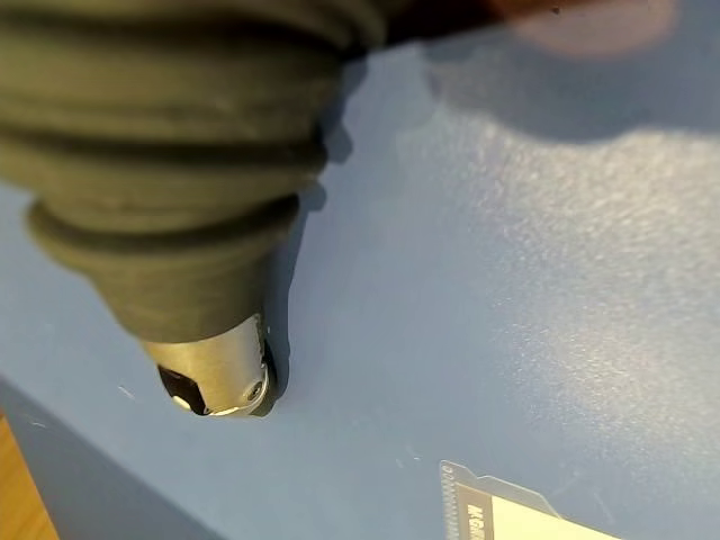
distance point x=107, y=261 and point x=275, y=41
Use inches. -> roughly 2.4 in
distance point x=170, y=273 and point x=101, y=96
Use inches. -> roughly 1.6 in
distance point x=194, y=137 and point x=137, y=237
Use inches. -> roughly 1.1 in
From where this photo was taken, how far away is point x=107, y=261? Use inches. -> roughly 3.3 in
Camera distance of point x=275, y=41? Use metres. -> roughly 0.066 m
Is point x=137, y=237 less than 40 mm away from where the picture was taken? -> no
